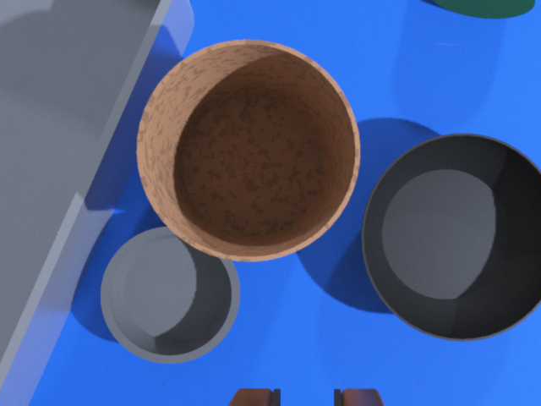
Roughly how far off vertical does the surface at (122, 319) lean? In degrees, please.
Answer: 6°
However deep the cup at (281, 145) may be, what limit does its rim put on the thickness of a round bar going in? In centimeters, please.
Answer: 7.7 centimetres
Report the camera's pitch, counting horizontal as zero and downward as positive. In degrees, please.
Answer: 89°
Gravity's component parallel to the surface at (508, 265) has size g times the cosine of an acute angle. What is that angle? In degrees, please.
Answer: 41°
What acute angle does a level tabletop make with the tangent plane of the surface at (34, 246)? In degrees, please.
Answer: 0°
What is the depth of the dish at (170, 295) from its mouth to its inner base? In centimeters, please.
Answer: 1.9 centimetres
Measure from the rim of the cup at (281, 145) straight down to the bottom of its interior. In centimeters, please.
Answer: 9.2 centimetres
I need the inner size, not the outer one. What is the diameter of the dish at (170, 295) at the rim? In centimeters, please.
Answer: 5.8 centimetres
